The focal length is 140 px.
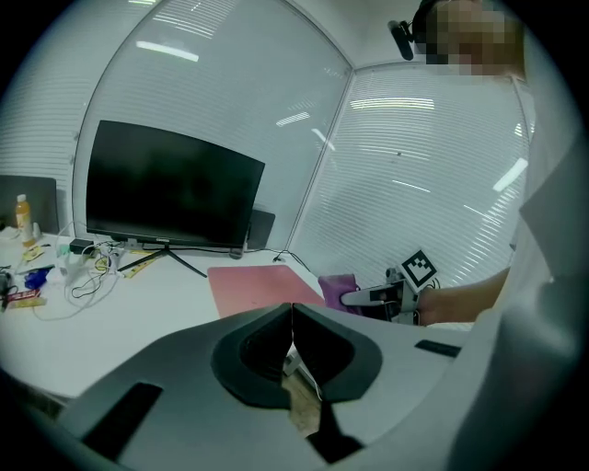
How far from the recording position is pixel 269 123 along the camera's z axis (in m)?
0.605

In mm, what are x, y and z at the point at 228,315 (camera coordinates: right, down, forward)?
(-191, 237, 357)

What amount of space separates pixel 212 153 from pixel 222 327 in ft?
1.652

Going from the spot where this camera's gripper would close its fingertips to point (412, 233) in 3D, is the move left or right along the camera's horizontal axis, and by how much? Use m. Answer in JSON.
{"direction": "right", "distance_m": 0.534}

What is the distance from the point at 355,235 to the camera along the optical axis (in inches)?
28.45

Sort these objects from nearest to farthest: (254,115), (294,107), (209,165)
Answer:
1. (209,165)
2. (254,115)
3. (294,107)

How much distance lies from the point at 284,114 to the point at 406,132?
673 mm

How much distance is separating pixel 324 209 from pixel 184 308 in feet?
2.830

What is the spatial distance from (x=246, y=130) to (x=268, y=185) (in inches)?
12.34

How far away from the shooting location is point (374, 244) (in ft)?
2.126

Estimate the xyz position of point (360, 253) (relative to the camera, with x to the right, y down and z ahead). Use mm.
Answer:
(357, 97, 695)

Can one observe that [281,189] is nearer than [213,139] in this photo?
No

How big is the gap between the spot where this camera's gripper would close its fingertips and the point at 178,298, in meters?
0.433

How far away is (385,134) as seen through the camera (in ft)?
1.998

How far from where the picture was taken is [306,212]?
991 millimetres

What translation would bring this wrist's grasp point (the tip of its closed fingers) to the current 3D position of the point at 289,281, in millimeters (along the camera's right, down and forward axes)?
(-27, 174, 544)

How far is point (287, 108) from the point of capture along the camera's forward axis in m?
0.613

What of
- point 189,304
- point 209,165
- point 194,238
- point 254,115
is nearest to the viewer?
point 189,304

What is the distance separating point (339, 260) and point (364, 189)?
434 mm

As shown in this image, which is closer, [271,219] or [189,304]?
[189,304]

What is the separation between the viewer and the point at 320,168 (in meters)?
0.920

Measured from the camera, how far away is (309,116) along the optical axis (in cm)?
71.4

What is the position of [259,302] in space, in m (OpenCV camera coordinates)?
(-0.118, 0.238, 0.457)

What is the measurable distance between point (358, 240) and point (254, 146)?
0.732m

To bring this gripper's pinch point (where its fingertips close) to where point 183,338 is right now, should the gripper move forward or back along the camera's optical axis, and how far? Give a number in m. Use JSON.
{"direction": "back", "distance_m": 0.064}

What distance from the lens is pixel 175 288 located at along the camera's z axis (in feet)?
1.146
